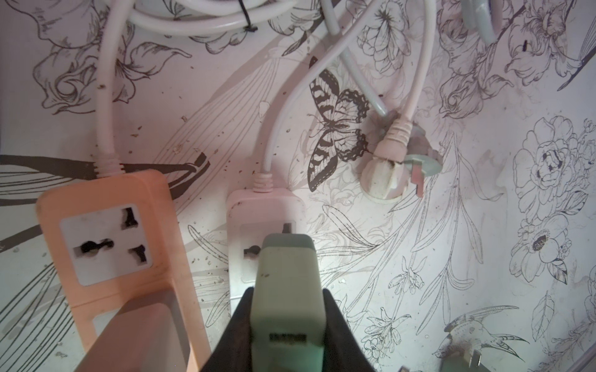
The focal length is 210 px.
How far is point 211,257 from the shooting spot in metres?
0.148

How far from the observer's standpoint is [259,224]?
124 mm

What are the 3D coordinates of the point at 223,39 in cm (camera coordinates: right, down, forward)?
(-4.3, -8.8, 13.7)

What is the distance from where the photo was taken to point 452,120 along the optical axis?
0.193 metres

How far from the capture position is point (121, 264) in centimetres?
10.8

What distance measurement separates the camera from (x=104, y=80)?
4.49 inches

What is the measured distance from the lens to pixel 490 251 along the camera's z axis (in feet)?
0.729

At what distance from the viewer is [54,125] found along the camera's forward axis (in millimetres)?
119

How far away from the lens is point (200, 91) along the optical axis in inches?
5.39

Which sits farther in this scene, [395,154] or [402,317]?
[402,317]

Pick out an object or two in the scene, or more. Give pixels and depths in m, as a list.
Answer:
- mint-green boxy plastic adapter (287, 267): 0.085 m
- white plastic power strip (240, 212): 0.120 m

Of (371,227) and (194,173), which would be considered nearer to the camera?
(194,173)

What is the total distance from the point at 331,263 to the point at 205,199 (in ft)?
0.363

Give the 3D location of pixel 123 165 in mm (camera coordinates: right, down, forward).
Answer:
(-101, -10, 129)

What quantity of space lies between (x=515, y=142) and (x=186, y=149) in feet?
1.026

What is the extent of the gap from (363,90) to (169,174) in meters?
0.149

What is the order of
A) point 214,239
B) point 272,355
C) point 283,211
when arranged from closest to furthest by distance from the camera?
point 272,355
point 283,211
point 214,239

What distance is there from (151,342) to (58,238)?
6.7 centimetres
